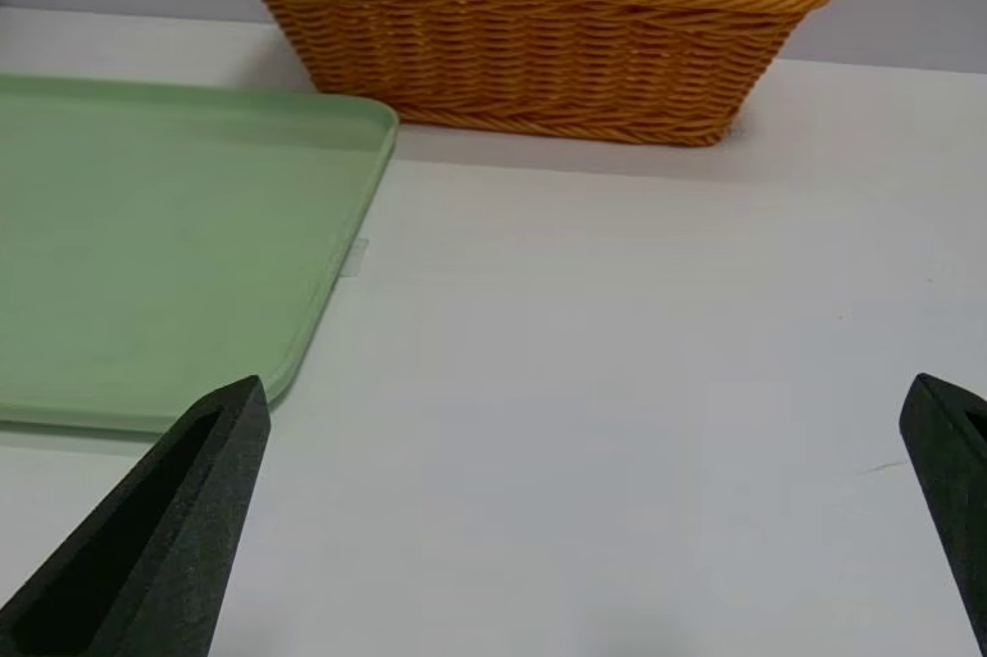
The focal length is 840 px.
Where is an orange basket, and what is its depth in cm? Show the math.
Pixel: (621, 56)
Edges: (301, 58), (771, 58)
Apparent size = 771 - 301 = 470 px
Actual size ~ 23.6 cm
Distance from the camera = focal length * actual size / apparent size = 840 * 23.6 / 470 = 42.2 cm
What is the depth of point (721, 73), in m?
0.407
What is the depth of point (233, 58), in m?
0.512
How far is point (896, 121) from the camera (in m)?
0.489
